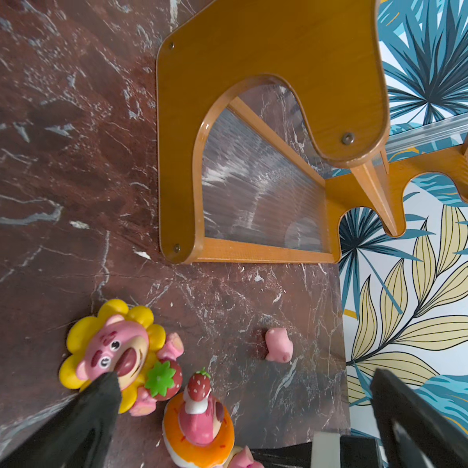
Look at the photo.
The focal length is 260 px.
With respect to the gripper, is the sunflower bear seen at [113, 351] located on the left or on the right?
Left
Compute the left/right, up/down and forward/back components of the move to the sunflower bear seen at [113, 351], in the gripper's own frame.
Left by 75 millimetres; down by 37 millimetres; forward by 43 millimetres
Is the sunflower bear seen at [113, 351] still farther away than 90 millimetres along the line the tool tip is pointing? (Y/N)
N
